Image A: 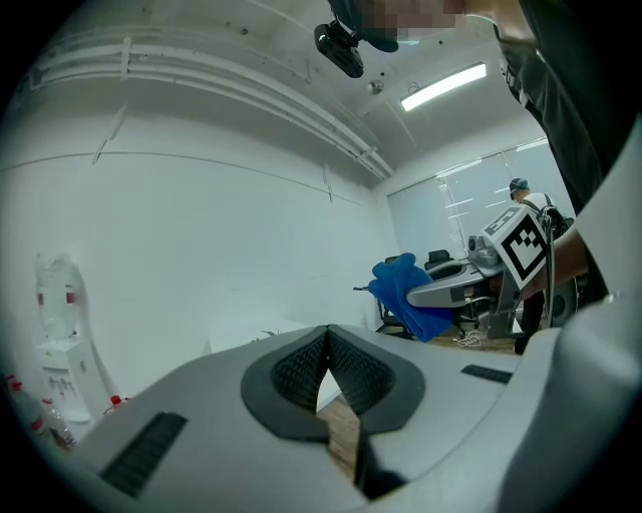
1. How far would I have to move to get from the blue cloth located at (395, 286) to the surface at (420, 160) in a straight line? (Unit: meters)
About 3.21 metres.
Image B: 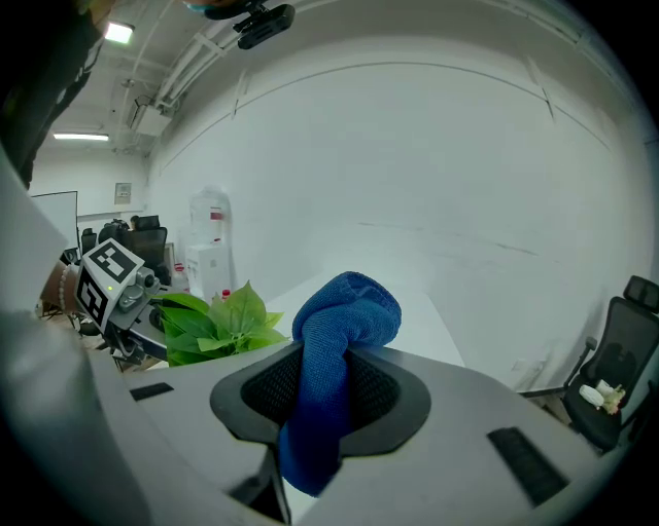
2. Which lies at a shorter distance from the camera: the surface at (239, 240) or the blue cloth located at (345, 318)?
The blue cloth located at (345, 318).
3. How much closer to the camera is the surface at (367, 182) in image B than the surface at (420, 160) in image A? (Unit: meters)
1.50 metres.
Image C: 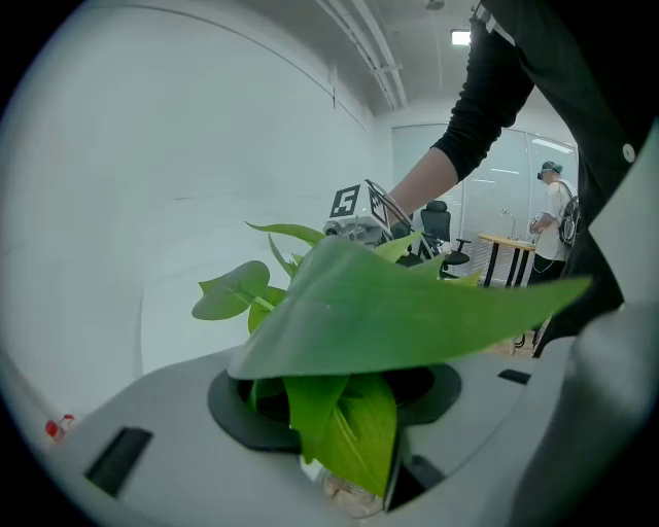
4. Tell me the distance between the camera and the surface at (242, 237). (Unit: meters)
About 0.73 metres.
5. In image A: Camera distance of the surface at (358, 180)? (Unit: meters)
About 2.67 metres.
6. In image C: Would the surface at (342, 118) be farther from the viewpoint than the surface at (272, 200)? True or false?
True.
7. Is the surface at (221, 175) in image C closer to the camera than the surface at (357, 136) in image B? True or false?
True.
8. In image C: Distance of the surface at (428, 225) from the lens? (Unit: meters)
About 2.04 metres.
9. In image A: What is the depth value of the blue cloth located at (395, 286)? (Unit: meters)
About 0.20 metres.
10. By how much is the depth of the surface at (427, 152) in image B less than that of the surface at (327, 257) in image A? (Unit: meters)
1.13 metres.
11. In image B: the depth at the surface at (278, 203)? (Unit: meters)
About 0.96 metres.
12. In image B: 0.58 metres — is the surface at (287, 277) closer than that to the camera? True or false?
False.
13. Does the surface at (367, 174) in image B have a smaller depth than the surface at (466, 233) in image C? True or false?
True.
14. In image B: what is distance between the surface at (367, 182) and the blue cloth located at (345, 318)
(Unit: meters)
About 0.81 metres.
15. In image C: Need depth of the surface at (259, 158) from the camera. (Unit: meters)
About 0.71 metres.
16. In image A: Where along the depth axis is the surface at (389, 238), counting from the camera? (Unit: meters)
About 2.72 metres.
